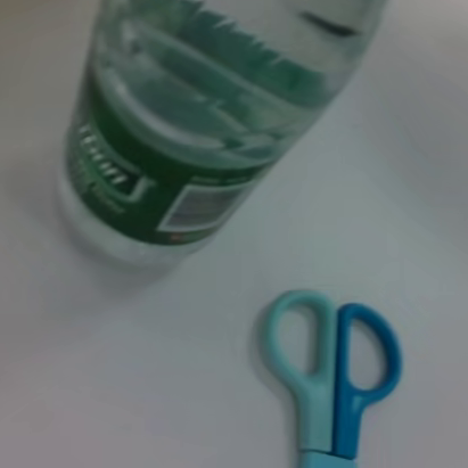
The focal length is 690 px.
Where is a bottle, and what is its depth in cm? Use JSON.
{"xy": [218, 97], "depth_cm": 14.9}
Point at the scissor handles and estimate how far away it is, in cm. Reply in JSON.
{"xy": [336, 364], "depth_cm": 24.5}
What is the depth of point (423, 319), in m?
0.269
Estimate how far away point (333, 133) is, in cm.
29.3
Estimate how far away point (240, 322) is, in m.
0.243
